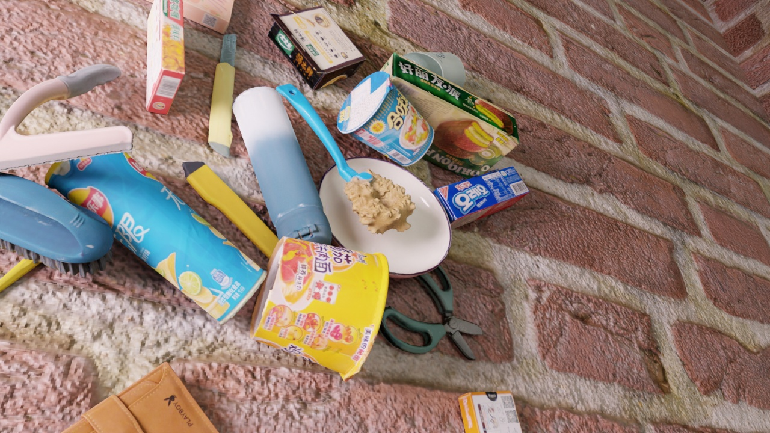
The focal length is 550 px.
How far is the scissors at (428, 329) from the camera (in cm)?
73.1
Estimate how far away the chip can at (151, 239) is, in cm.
53.9
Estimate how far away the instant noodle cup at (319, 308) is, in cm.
57.3
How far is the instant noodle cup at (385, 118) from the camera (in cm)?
75.7
